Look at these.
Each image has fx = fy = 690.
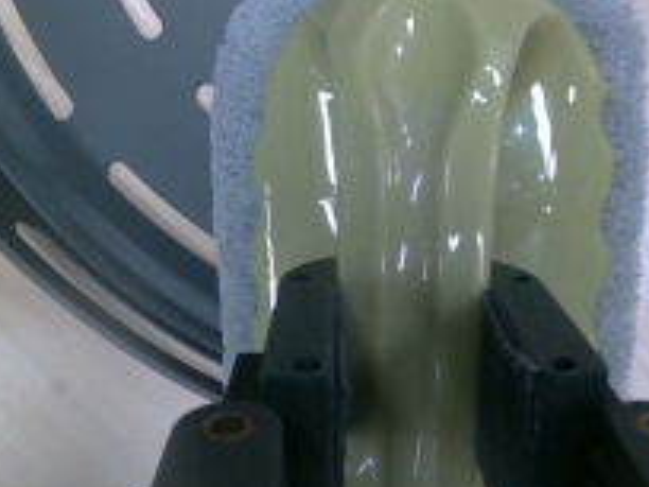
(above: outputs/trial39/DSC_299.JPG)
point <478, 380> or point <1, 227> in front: point <478, 380>
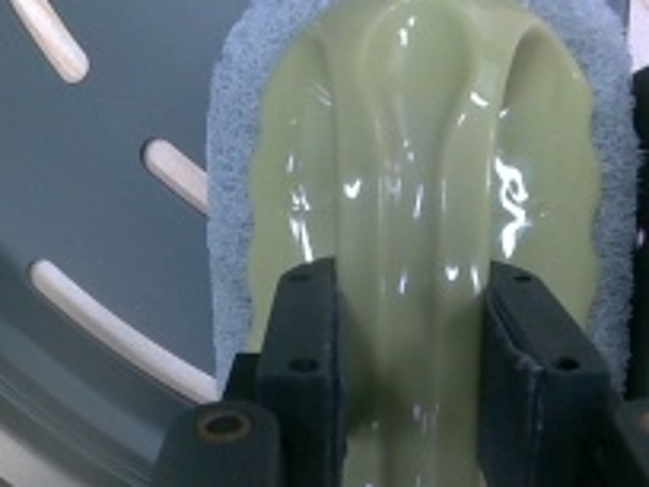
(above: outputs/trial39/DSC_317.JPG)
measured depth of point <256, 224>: 123 mm
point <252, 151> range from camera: 123 mm
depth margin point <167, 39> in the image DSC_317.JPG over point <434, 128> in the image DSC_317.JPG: 64 mm
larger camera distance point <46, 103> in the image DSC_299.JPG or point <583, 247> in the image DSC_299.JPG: point <46, 103> in the image DSC_299.JPG
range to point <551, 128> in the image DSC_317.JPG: 102 mm
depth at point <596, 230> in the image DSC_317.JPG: 110 mm
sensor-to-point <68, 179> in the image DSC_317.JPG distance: 163 mm
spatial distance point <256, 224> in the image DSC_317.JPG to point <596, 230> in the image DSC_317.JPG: 57 mm
